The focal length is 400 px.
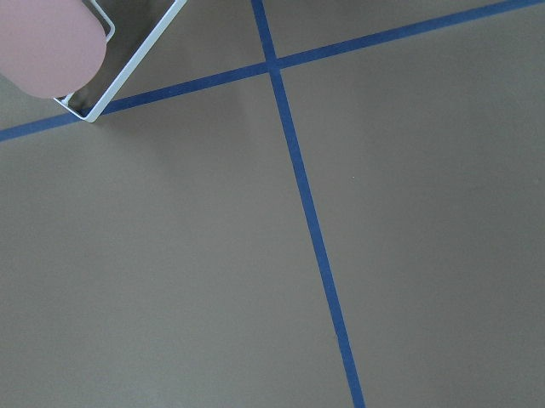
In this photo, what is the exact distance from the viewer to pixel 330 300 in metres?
0.36

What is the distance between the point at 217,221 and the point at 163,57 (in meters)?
0.15

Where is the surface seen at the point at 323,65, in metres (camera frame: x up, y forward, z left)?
(0.125, 0.353, -0.045)

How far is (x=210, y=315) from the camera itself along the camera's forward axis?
1.172 feet

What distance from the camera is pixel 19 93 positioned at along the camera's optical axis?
353 mm

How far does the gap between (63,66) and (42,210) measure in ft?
0.48

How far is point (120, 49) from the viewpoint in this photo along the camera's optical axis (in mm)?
350

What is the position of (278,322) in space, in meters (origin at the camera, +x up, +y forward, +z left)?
(-0.105, 0.357, -0.005)

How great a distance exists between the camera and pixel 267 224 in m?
0.36

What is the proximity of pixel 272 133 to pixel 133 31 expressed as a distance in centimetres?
15.3

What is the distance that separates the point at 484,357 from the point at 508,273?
80 mm

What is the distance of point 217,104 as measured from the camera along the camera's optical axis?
35.3 centimetres

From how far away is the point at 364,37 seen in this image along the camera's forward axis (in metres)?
0.35

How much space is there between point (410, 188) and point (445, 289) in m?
0.10

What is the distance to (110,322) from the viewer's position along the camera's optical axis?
1.172 feet

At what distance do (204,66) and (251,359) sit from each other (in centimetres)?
26.6

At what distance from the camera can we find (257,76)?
353mm

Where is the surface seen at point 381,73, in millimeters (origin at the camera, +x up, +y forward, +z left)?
(119, 353, -96)
